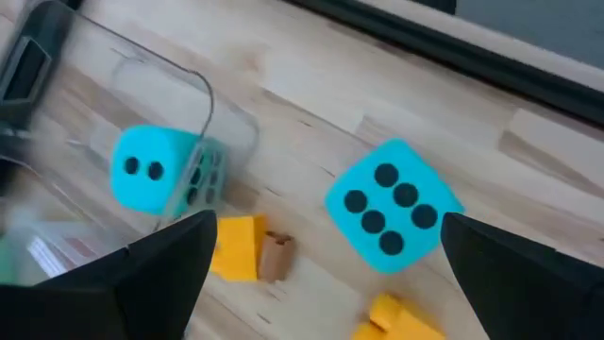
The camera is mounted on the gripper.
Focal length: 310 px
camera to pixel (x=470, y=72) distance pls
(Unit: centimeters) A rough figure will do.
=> Close to 28 centimeters.
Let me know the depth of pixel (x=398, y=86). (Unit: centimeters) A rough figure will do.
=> 30 centimeters, roughly.
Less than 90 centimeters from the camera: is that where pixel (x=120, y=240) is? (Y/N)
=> Y.
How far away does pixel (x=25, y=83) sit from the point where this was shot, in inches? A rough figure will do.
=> Roughly 18 inches.
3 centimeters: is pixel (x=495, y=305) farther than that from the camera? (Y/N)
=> Y.
